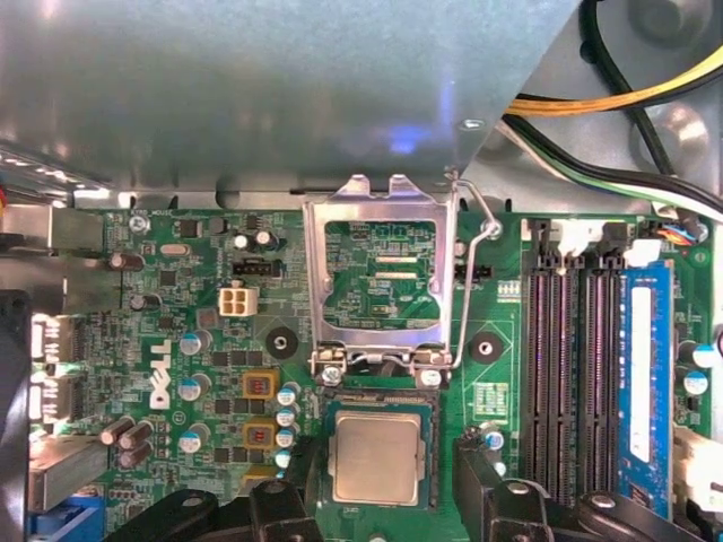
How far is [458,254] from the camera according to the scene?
15.5 centimetres

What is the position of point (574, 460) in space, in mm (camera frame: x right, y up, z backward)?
(77, -65, -158)

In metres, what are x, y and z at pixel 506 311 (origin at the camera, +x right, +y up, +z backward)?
(0.053, -0.012, -0.163)

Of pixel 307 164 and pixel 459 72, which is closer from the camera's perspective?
pixel 459 72

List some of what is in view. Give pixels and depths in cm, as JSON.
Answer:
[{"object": "load plate", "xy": [380, 278], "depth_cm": 16.5}, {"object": "cpu", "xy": [380, 457], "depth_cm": 15.7}]

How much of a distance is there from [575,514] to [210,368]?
127 mm

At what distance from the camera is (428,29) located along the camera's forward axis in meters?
0.060

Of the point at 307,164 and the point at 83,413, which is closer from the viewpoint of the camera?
the point at 307,164

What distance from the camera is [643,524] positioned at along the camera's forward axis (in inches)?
3.80

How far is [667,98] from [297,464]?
0.490 ft

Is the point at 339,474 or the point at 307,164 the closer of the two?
the point at 307,164

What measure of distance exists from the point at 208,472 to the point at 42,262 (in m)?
0.094

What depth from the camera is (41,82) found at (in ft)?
0.265

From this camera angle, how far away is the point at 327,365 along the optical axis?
163 mm

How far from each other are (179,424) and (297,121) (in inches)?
5.00

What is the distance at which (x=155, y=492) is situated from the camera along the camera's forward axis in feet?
0.554

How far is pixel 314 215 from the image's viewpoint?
0.457ft

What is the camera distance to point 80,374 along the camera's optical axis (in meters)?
0.171
